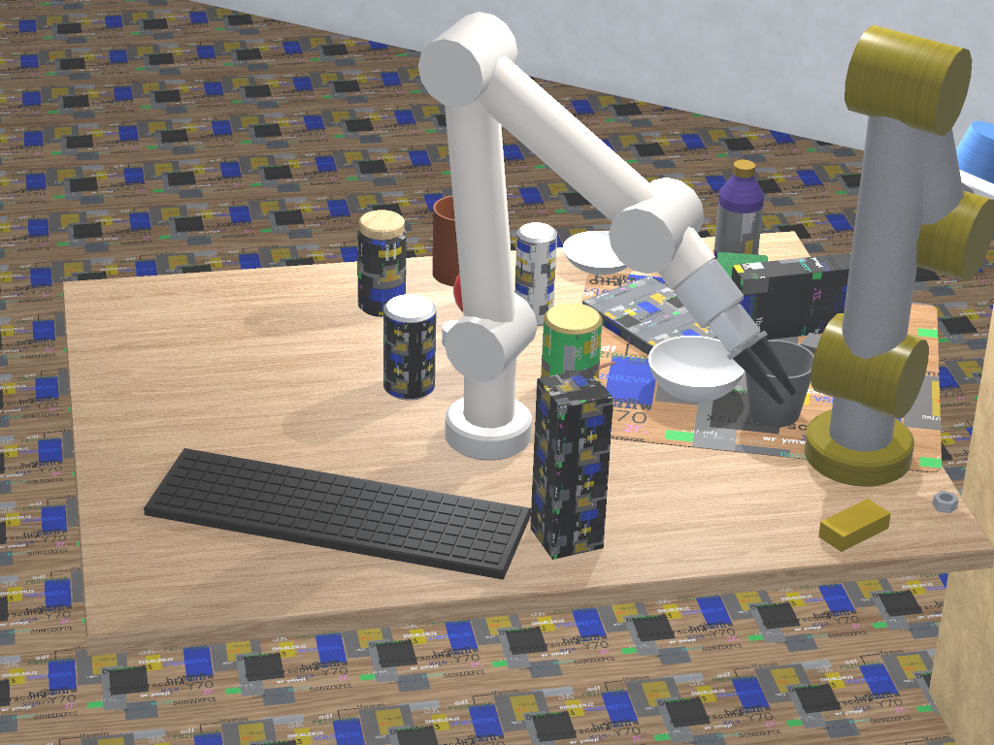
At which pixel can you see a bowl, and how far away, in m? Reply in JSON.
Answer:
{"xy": [694, 368], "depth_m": 2.976}

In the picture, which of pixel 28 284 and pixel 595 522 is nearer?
pixel 595 522

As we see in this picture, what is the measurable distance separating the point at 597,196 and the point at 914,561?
563 mm

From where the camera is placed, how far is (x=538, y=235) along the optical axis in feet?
9.876

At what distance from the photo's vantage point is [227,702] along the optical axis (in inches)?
149.71

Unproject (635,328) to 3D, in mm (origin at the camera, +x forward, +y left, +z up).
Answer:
(3040, -183, 59)

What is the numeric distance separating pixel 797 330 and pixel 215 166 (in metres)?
2.650

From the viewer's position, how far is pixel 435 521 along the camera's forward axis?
2.661 m

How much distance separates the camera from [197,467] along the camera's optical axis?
8.988 feet

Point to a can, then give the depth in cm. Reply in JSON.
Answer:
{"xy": [571, 340], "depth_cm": 285.6}

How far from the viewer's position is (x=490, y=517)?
267.0cm

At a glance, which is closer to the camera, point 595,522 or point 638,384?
point 595,522

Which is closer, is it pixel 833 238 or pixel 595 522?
pixel 595 522

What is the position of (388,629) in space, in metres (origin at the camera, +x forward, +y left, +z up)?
(3.980, 0.188, -0.446)

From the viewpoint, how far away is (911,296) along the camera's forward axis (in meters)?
2.680

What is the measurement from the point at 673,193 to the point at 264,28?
3688 mm

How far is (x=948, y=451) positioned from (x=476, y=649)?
1129 mm

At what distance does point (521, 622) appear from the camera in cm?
400.7

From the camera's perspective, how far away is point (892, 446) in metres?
2.786
